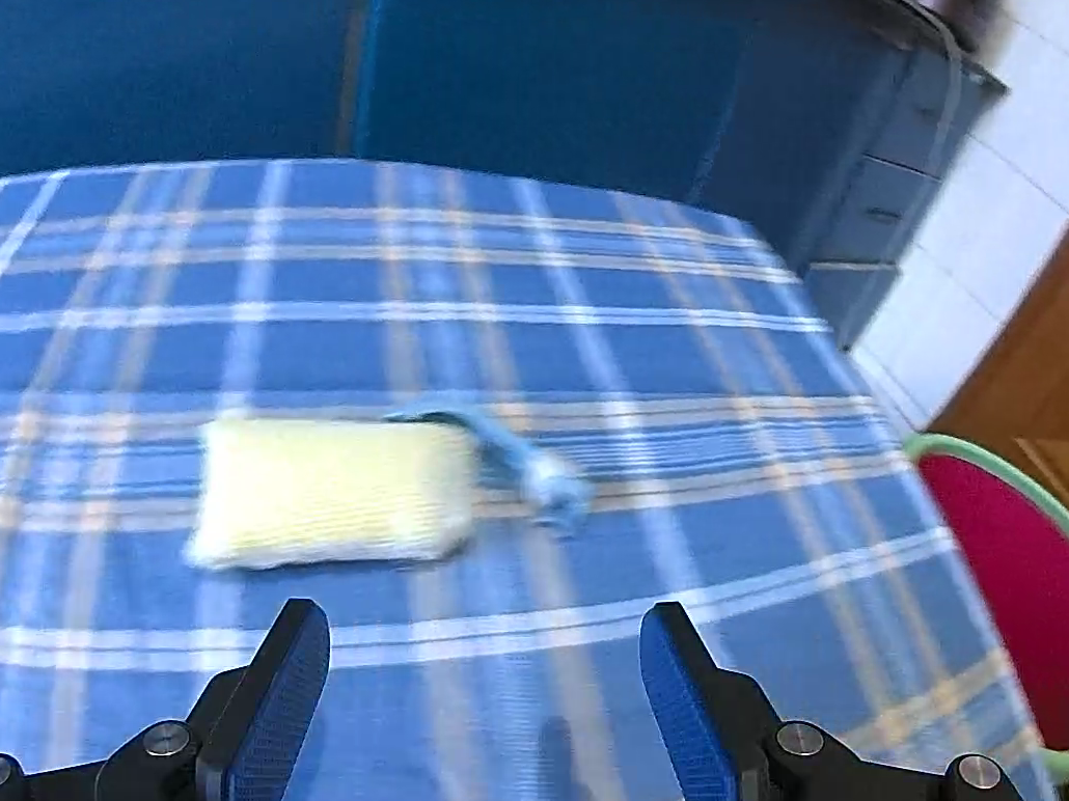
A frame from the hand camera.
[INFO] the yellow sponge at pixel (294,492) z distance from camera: 0.184 meters
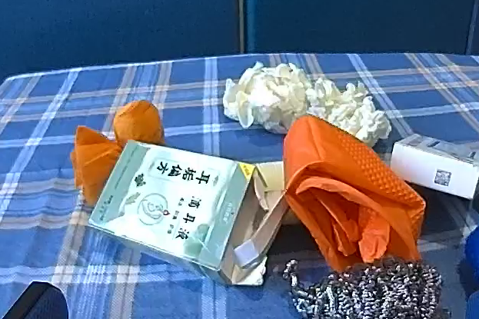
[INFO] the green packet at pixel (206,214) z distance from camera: 0.233 meters
